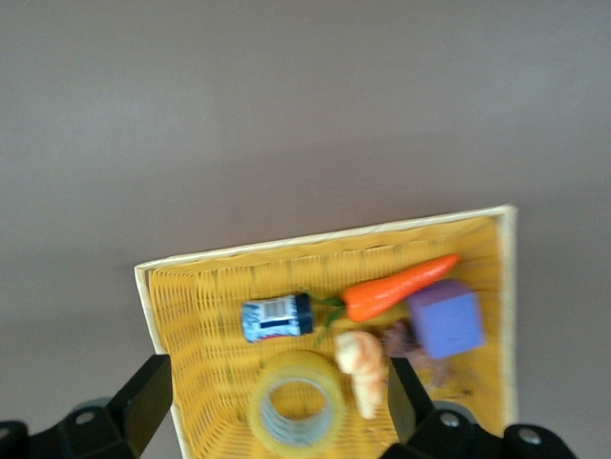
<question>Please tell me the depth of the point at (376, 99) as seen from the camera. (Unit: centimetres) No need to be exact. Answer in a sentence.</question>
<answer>The z-distance from the camera to the point at (376, 99) is 40 cm.</answer>
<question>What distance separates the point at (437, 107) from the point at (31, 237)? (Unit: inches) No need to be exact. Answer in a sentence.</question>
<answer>The 3D distance between the point at (437, 107) and the point at (31, 237) comes to 19 in.</answer>
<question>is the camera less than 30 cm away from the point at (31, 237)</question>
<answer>No.</answer>
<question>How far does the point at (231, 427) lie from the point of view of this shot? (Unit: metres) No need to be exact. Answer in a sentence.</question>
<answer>The distance between the lens and the point at (231, 427) is 0.48 m.</answer>
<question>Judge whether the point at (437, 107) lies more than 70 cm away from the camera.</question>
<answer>No.</answer>
